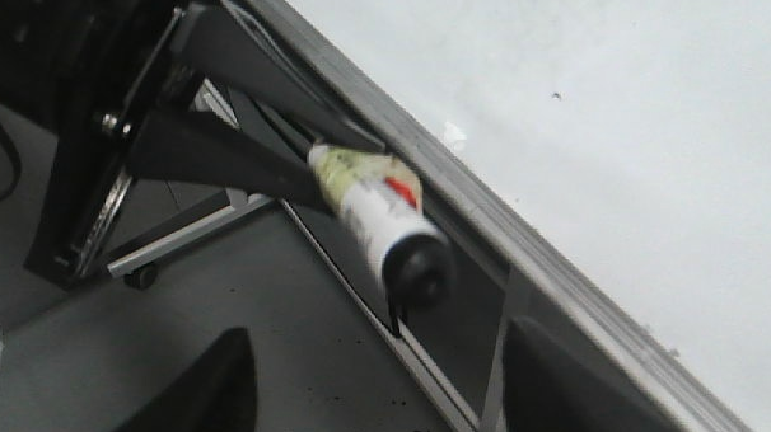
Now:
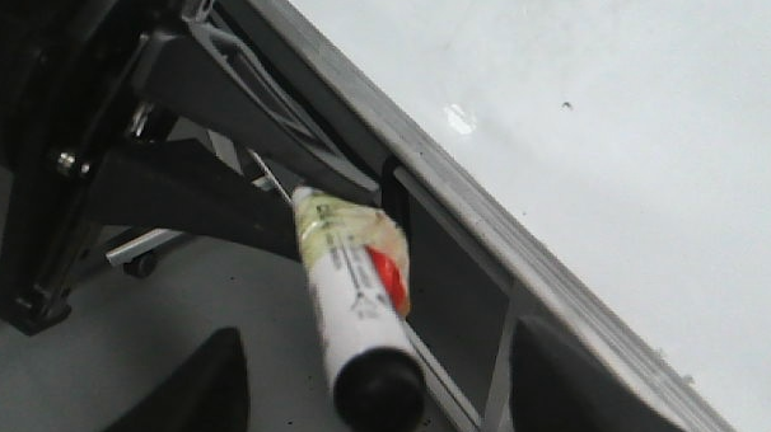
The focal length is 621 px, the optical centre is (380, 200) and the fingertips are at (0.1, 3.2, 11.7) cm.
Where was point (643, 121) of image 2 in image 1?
[628, 109]
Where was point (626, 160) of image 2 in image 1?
[613, 147]
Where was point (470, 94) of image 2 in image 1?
[464, 88]
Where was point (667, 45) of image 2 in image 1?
[650, 37]
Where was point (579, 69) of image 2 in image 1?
[568, 61]
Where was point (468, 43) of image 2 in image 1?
[462, 40]
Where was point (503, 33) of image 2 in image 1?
[495, 29]
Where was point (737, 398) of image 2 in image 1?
[719, 369]
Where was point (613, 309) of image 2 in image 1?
[602, 288]
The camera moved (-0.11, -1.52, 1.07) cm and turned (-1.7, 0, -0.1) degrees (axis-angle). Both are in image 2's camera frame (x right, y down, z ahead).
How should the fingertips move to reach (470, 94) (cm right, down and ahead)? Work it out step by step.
Same point in image 1: (464, 88)
Lens distortion: small
Without the rotation = (464, 88) rotated by (1.7, 0, 0.1) degrees = (465, 69)
Shift in y = 69 − 94 = -25 px
Pixels from centre = 69 − 200 = -131 px
Depth = (focal length × move down − pixels from centre × move ahead) / shift = (621 × (-1.52) − (-131) × 1.07) / (-25) = (-943.92 − (-140.17)) / (-25) = -803.75 / (-25) = 32.1 cm
Right of the camera = (x − centre x) × depth / focal length = (470 − 380) × 32.1 / 621 = 4.7 cm
Down from the camera = (y − centre y) × depth / focal length = (94 − 200) × 32.1 / 621 = -5.5 cm
From the fingertips = (right, down, depth) − fingertips = (4.7, -5.5, 32.1) − (0.1, 3.2, 11.7) = (4.6, -8.7, 20.4) cm
Between the fingers? no
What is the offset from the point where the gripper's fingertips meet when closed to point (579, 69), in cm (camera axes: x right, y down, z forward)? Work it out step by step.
Same point in image 1: (568, 61)
Lens distortion: small
Without the rotation = (568, 61) rotated by (1.7, 0, 0.1) degrees = (570, 42)
Shift in y = 42 − 69 = -27 px
Pixels from centre = 42 − 200 = -158 px
Depth = (focal length × move down − pixels from centre × move ahead) / shift = (621 × (-1.52) − (-158) × 1.07) / (-27) = (-943.92 − (-169.06)) / (-27) = -774.86 / (-27) = 28.7 cm
Right of the camera = (x − centre x) × depth / focal length = (579 − 380) × 28.7 / 621 = 9.2 cm
Down from the camera = (y − centre y) × depth / focal length = (69 − 200) × 28.7 / 621 = -6.1 cm
From the fingertips = (right, down, depth) − fingertips = (9.2, -6.1, 28.7) − (0.1, 3.2, 11.7) = (9.1, -9.3, 17.0) cm
Between the fingers? no
